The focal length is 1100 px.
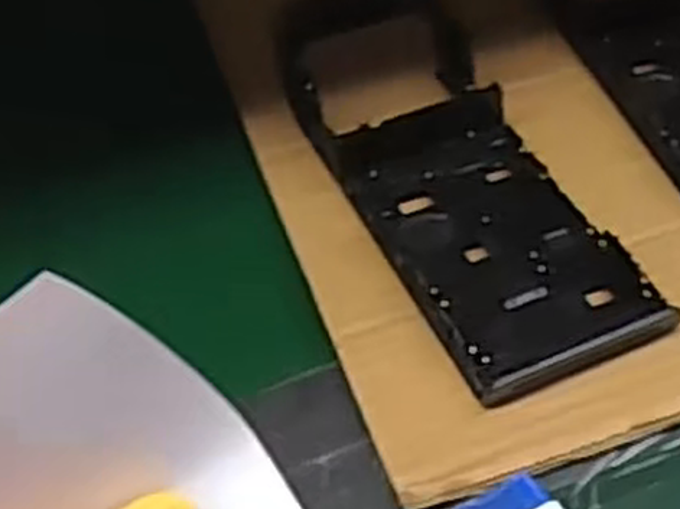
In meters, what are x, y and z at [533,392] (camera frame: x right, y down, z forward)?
(0.065, 0.046, 0.362)

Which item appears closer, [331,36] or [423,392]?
[423,392]

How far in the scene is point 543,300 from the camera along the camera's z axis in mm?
387

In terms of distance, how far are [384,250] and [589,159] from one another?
0.310 feet

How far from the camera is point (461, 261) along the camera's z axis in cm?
40.7

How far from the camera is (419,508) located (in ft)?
1.124

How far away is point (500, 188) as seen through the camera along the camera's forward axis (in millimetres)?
438

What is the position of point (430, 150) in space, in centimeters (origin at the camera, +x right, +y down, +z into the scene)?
(3.8, -4.3, 45.4)

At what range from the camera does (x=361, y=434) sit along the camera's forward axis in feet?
1.219

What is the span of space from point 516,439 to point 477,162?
0.139m

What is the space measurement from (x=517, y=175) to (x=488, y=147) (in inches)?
0.79

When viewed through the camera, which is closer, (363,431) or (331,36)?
(363,431)

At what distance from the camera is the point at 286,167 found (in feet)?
1.572

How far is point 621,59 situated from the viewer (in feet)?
1.613

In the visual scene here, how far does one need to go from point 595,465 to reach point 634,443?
15 mm

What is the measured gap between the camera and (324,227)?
443 millimetres

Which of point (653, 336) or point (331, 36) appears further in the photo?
point (331, 36)

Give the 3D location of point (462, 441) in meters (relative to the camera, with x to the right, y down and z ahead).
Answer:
(0.040, 0.061, 0.354)

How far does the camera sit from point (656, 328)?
0.367 metres

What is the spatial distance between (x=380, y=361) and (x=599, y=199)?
112 mm

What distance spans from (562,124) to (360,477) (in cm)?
18.5
